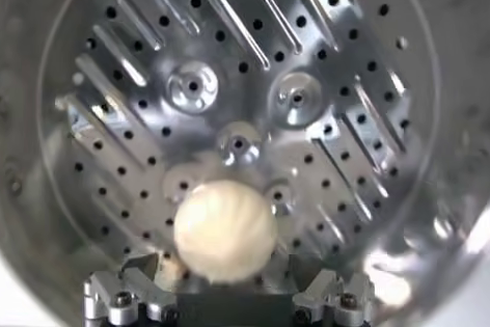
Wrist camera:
required jaw opening for the bun (cm) ... 7.2
direct distance the bun located at (223, 229)–the steamer located at (454, 197) (cm) ... 15.0
